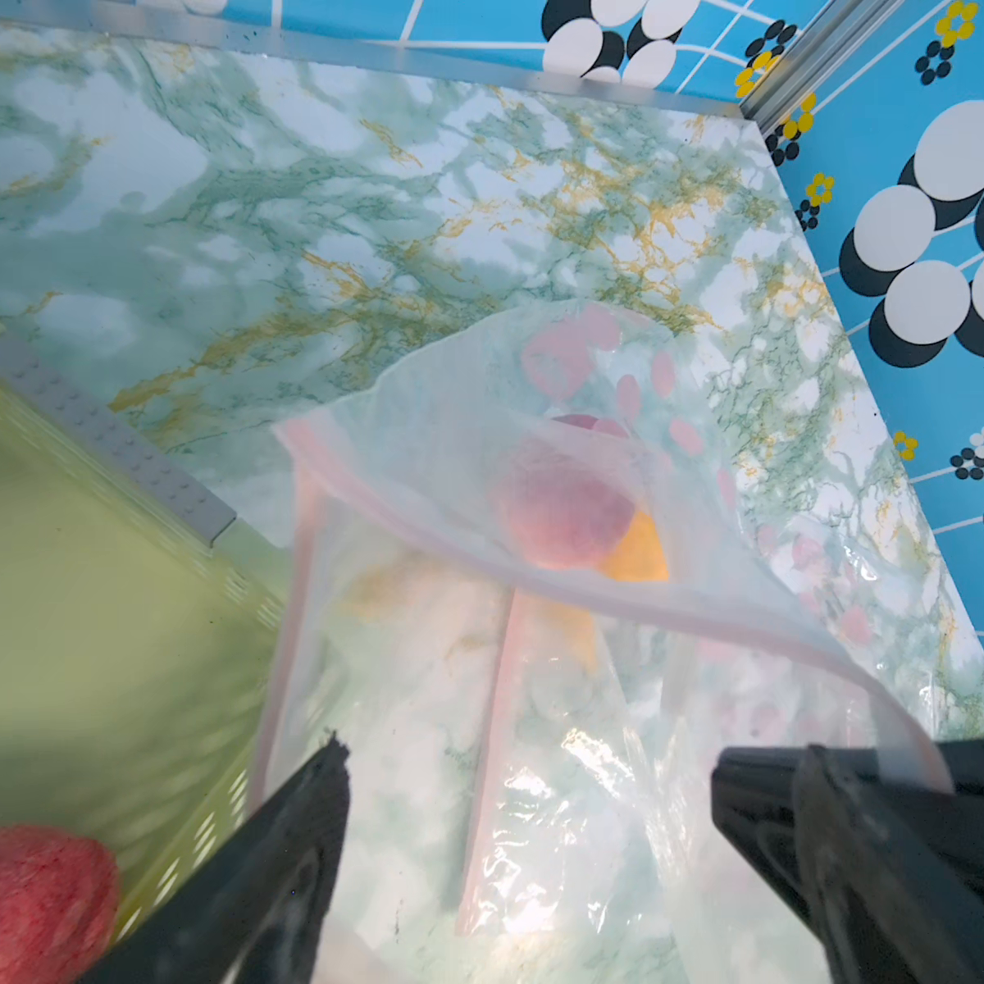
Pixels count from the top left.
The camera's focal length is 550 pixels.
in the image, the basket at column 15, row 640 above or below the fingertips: above
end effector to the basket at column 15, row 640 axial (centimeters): 9.0
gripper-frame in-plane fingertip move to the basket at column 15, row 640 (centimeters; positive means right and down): (-20.0, 5.7)
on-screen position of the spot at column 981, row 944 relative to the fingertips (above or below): below
